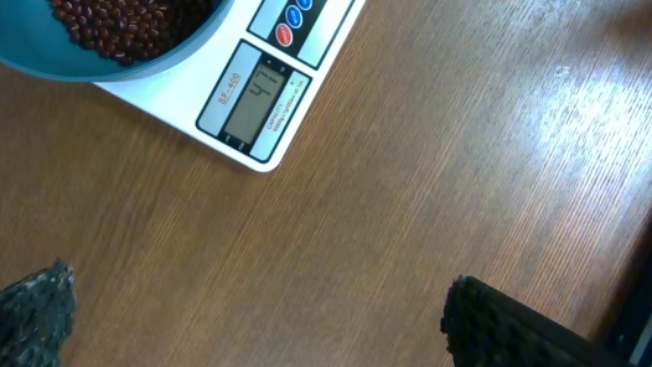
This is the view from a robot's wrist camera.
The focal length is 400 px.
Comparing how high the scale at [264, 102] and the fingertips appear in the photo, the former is higher.
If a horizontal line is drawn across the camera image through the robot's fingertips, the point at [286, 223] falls above it.
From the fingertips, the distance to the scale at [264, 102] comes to 19.1 cm.
